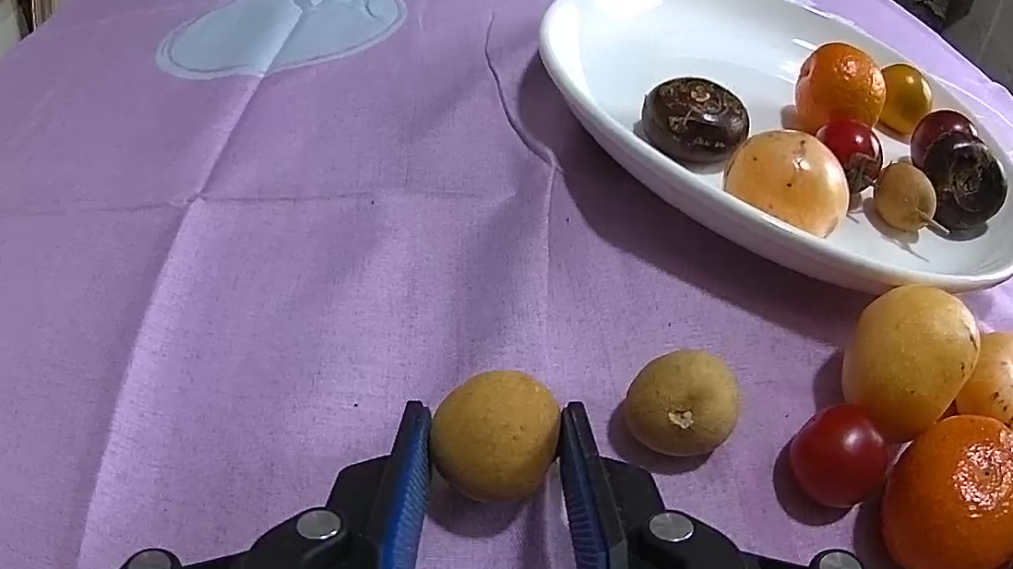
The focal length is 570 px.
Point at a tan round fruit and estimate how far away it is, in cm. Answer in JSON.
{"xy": [494, 445], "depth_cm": 10.9}
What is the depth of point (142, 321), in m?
0.16
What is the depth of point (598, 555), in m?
0.07
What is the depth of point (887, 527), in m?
0.11
